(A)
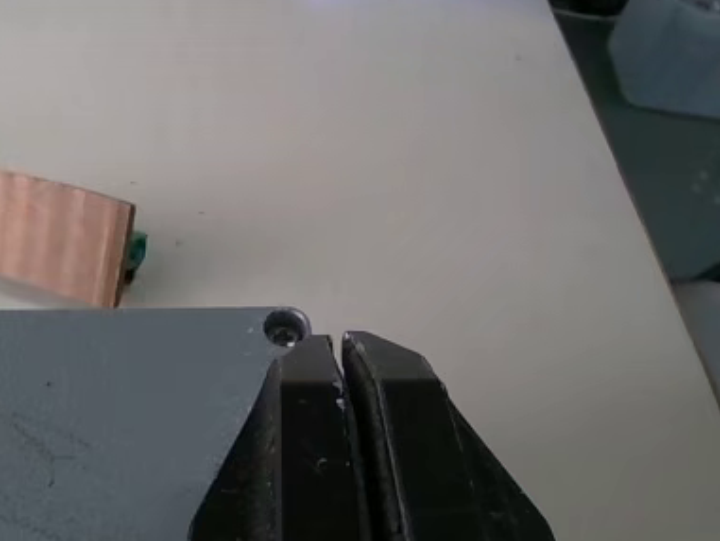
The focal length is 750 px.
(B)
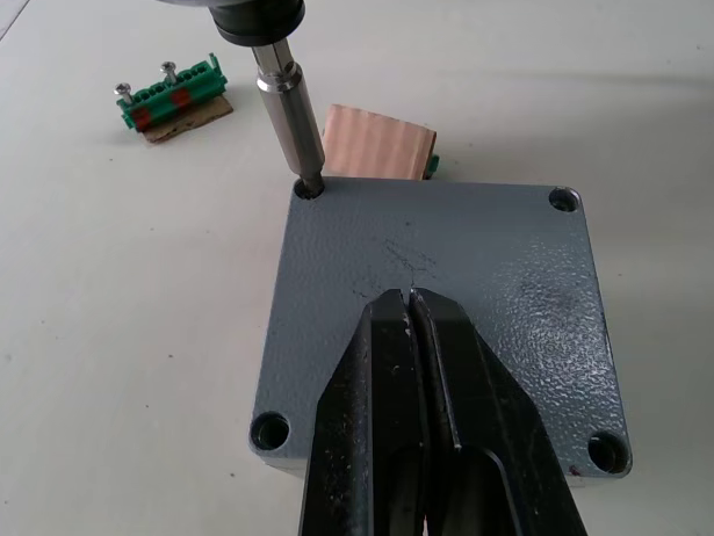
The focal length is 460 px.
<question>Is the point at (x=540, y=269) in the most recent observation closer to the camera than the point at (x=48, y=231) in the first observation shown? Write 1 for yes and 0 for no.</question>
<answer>1</answer>
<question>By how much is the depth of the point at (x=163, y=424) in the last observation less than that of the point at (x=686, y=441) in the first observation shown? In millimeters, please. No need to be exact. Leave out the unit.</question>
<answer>57</answer>
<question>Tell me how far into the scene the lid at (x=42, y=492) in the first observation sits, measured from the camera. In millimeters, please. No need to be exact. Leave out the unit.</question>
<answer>100</answer>
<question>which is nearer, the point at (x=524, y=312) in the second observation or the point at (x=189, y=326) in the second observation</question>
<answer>point at (x=524, y=312) in the second observation</answer>
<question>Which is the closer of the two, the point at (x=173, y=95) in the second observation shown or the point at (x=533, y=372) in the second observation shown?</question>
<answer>point at (x=533, y=372) in the second observation shown</answer>
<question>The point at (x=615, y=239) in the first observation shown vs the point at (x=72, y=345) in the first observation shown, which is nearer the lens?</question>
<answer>point at (x=72, y=345) in the first observation shown</answer>
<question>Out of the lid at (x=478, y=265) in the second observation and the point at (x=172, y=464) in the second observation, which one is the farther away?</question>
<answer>point at (x=172, y=464) in the second observation</answer>
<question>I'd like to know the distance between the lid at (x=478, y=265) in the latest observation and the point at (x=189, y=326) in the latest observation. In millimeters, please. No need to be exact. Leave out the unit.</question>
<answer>107</answer>
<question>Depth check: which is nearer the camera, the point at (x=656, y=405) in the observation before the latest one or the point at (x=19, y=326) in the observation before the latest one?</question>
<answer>point at (x=19, y=326) in the observation before the latest one</answer>
